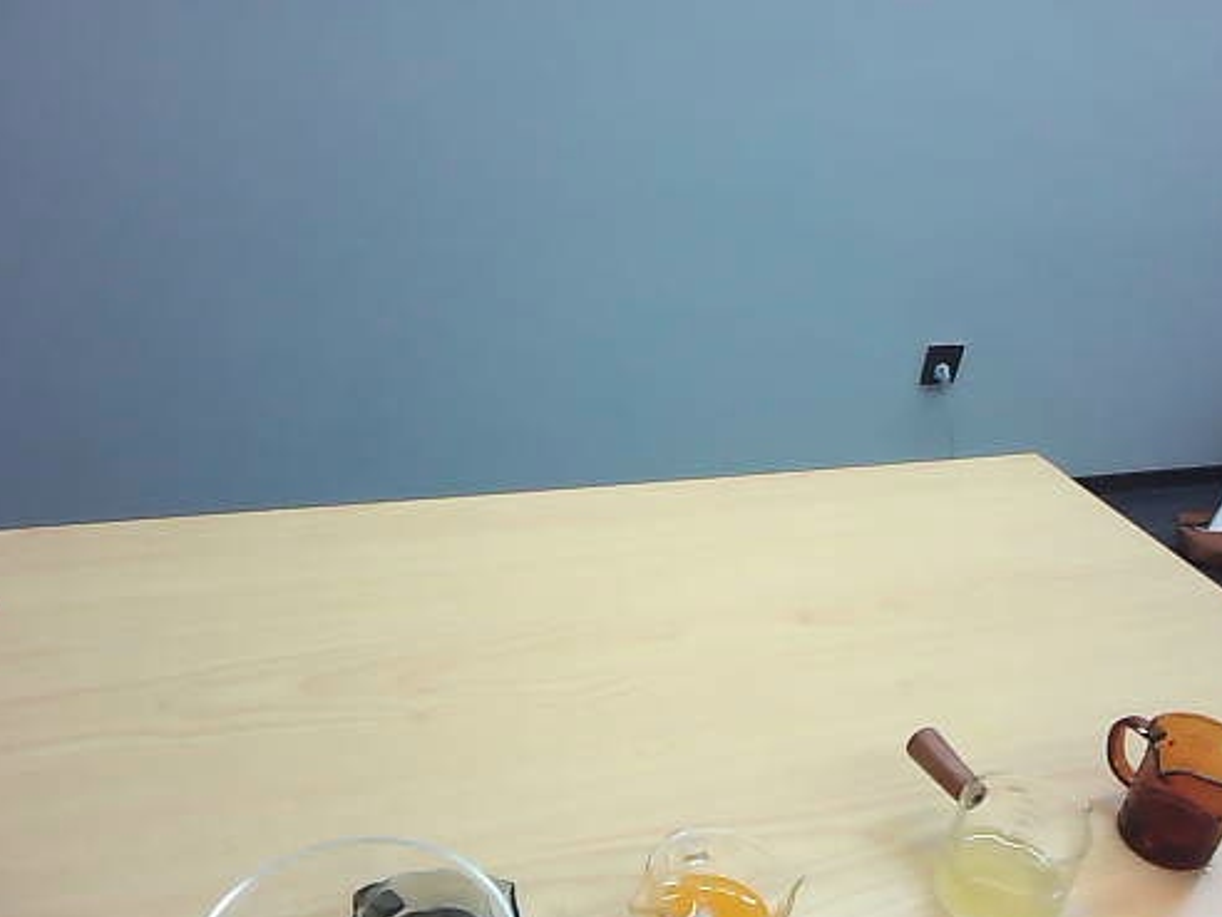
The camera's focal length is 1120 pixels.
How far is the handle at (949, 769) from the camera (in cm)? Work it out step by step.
Actual span: about 4.6 cm
Edges: (914, 734), (979, 799)
Span in pixels = sqrt((979 - 914)^2 + (799 - 734)^2) = 92 px
Depth = focal length * actual span / span in pixels = 1120 * 4.6 / 92 = 56.0 cm
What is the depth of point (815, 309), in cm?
220.7
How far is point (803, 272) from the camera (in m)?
2.15
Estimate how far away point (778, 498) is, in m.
0.87
